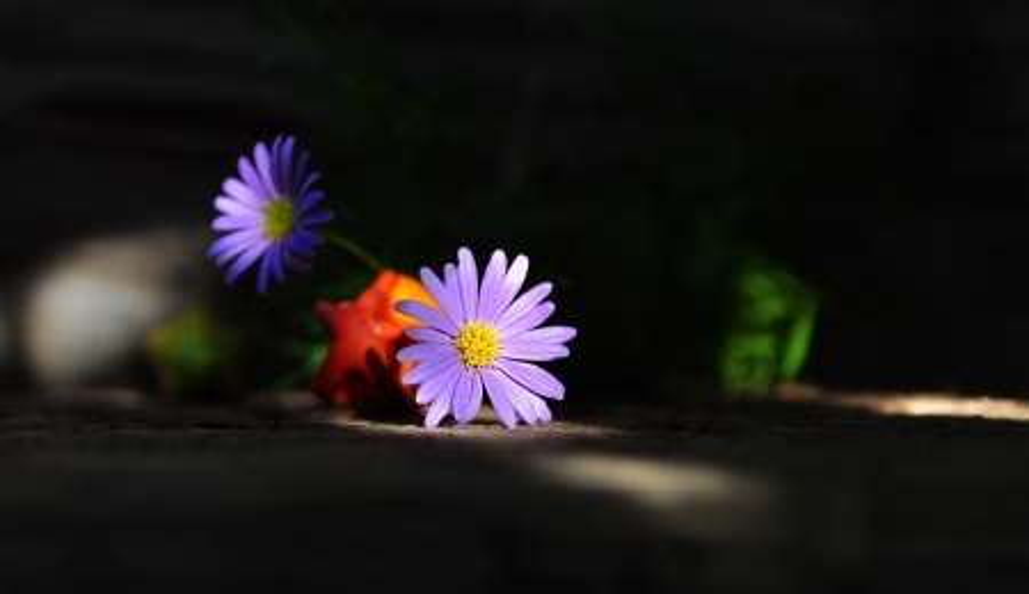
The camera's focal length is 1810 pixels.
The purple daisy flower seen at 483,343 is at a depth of 281 mm.
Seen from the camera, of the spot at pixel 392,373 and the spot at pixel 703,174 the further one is the spot at pixel 703,174.
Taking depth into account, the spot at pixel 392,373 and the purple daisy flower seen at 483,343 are 22 mm apart.
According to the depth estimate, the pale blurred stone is 384 mm from the camera.
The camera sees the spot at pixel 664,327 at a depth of 377 mm.
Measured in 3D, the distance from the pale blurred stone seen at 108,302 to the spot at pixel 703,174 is 129 mm.
